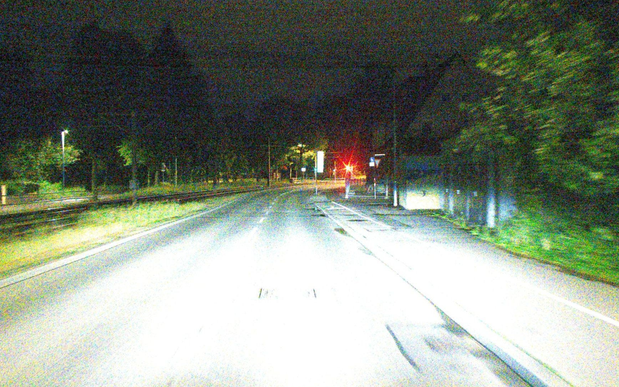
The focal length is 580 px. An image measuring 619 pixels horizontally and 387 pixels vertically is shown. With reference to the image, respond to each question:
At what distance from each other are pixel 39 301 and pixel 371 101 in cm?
6814

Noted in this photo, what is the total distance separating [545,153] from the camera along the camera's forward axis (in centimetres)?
1142

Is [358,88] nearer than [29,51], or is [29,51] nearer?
[29,51]

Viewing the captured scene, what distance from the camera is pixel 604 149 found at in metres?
9.24

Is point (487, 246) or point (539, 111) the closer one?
point (539, 111)

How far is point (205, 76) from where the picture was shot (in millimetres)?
78355

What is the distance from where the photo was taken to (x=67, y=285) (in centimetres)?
828

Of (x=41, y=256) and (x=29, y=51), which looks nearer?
(x=41, y=256)

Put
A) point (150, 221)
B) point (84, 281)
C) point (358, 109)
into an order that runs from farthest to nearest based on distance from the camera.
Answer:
point (358, 109)
point (150, 221)
point (84, 281)

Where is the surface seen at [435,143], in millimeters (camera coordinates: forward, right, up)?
(29879, 6486, 2460)

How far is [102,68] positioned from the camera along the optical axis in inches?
1678

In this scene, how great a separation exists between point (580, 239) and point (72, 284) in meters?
8.14

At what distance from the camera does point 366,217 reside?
74.3ft

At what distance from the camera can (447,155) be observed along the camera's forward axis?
2712 centimetres

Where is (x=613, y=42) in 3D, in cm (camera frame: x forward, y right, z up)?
(1126, 591, 280)

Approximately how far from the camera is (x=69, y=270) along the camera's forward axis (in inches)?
378

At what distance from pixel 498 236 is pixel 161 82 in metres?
54.4

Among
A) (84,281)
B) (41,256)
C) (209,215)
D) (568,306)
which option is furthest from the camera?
(209,215)

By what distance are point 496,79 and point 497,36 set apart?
36.6 inches

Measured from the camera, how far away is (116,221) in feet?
52.9

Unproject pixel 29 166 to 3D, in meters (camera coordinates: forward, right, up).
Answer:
(55.72, -27.17, 2.47)

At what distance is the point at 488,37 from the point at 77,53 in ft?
126

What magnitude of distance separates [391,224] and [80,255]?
10.2m
